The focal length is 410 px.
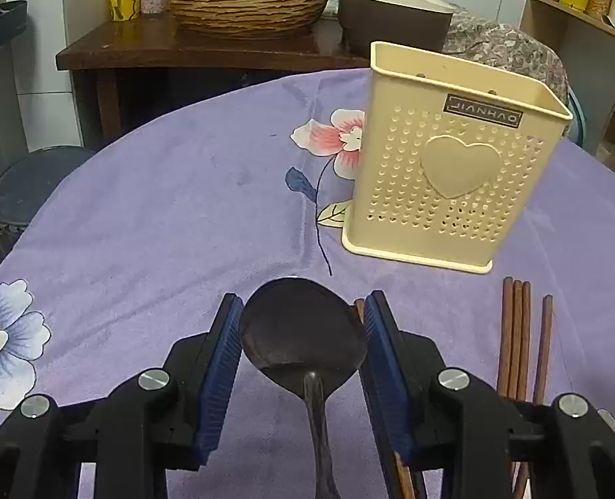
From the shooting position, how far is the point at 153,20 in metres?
0.845

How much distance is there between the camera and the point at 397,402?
0.082 metres

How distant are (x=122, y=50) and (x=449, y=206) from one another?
2.323 ft

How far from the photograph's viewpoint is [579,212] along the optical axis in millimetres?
405

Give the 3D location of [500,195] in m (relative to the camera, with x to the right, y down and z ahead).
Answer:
(0.140, -0.036, 0.272)

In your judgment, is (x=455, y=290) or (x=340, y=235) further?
(x=340, y=235)

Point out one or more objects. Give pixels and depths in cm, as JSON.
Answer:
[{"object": "dark spoon", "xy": [304, 335], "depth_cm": 11.3}]

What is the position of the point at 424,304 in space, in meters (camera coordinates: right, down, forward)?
(0.087, 0.042, 0.297)

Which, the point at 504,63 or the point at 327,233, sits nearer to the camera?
the point at 327,233

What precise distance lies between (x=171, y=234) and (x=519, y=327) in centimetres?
28.4

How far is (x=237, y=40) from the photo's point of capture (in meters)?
0.736

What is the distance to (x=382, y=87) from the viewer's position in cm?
22.9

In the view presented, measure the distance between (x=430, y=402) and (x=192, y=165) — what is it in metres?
0.361

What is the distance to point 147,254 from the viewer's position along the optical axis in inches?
11.83

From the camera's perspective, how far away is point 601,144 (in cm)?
95.7

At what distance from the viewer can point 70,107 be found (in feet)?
2.632

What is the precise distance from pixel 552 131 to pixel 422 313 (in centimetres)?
15.8

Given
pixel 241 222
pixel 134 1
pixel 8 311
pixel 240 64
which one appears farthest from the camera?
pixel 134 1
